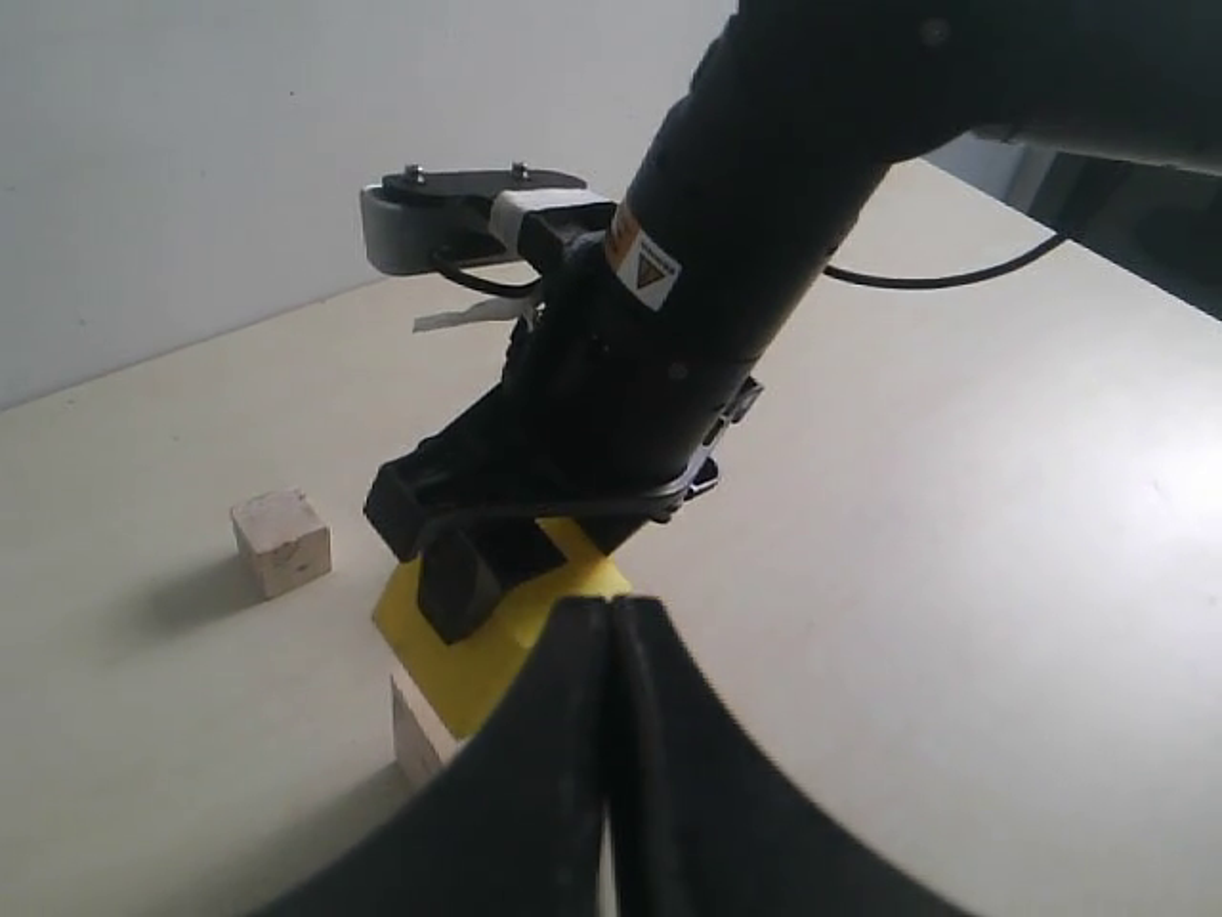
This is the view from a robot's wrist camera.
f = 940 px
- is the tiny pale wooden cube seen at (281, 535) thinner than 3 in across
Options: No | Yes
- Yes
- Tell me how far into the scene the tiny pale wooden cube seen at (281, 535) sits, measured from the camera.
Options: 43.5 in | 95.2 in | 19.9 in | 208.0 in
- 19.9 in
